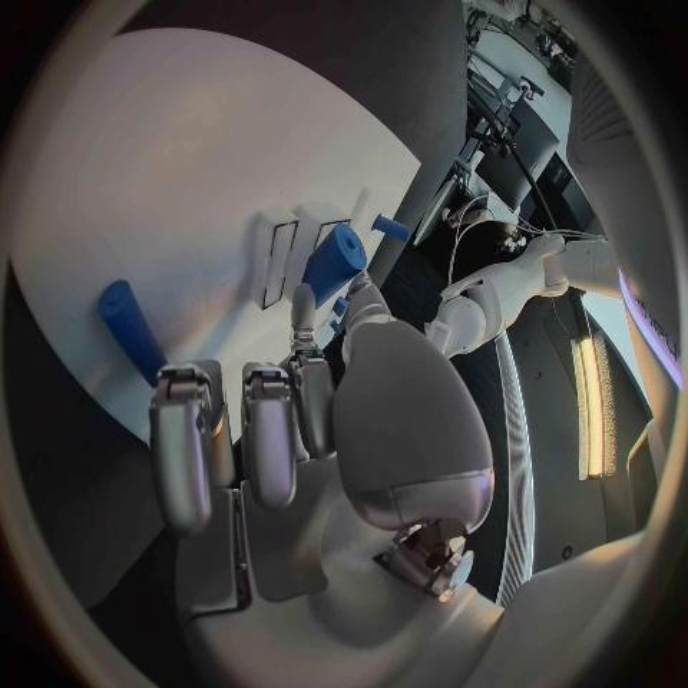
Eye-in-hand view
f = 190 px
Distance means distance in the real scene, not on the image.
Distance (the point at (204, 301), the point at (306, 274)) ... 0.070 m
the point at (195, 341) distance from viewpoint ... 0.102 m
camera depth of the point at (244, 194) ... 0.076 m
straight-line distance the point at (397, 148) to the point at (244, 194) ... 0.171 m
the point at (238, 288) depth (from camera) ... 0.113 m
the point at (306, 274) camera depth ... 0.133 m
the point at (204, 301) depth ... 0.093 m
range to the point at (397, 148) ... 0.156 m
